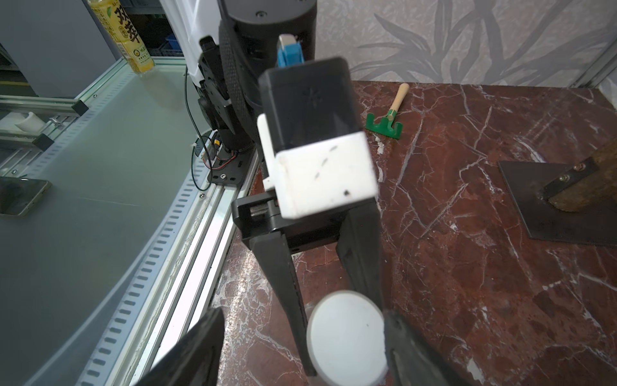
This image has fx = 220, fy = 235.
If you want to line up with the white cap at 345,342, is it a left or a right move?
Right
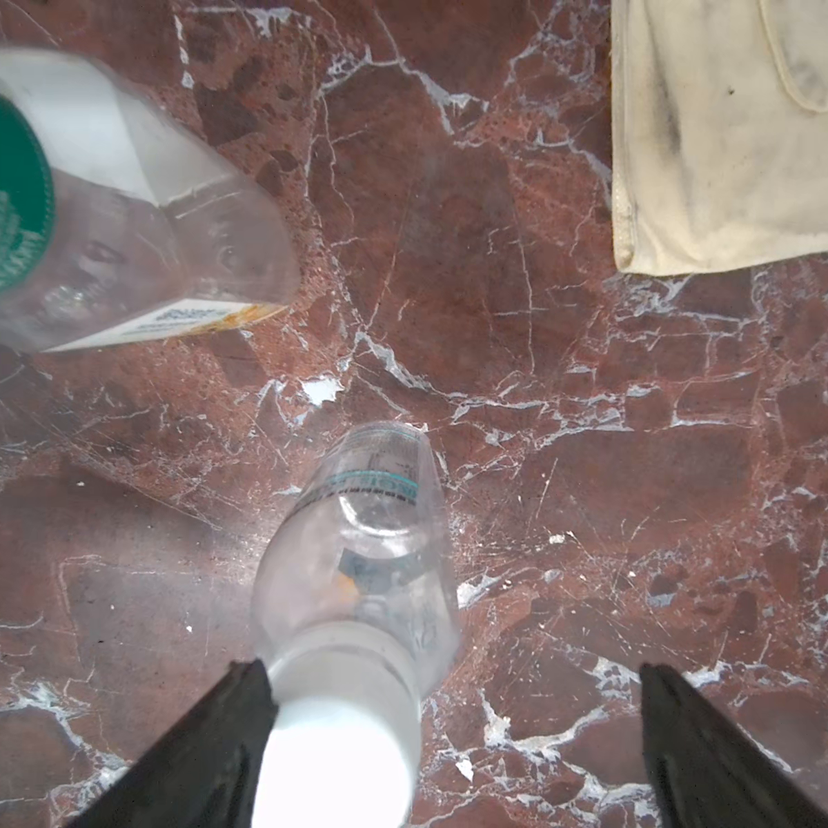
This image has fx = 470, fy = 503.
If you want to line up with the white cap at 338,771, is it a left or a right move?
Left
